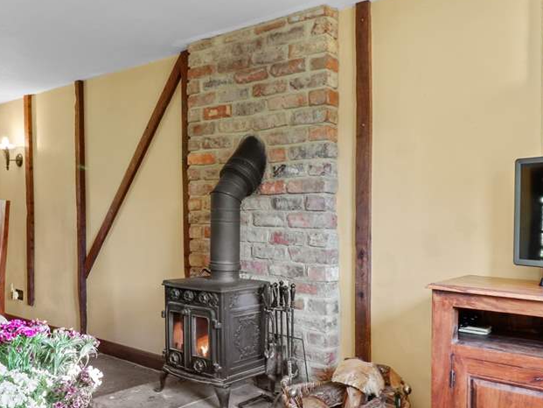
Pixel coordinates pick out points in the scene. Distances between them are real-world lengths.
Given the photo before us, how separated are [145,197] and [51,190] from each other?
137cm

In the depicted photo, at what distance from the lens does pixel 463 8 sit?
274 centimetres

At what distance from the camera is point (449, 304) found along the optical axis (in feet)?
7.17

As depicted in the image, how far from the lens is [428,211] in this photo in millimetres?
2803

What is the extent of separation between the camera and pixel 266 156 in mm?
3242

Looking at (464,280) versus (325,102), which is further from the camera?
(325,102)

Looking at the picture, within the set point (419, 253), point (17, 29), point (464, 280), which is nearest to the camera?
point (464, 280)

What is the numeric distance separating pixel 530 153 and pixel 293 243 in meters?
1.23

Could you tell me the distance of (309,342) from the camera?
9.94 feet

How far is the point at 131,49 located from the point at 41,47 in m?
0.59

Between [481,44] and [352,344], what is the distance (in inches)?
62.5

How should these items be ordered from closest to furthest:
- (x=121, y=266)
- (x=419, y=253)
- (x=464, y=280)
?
(x=464, y=280) < (x=419, y=253) < (x=121, y=266)

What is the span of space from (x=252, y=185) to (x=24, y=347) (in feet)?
7.15

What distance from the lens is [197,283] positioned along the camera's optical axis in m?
3.00

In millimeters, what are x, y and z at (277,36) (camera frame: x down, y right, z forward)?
(-927, 29, 3231)

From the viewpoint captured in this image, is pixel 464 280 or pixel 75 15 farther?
pixel 75 15

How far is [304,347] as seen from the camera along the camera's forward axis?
9.99ft

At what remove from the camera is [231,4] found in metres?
3.06

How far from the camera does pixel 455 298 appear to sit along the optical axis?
85.5 inches

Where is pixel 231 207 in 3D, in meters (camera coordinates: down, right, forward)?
(0.02, -0.22, 3.13)

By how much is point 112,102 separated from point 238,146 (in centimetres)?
161

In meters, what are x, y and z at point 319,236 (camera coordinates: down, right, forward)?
(0.18, 0.25, 3.03)

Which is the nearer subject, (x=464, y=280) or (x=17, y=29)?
(x=464, y=280)
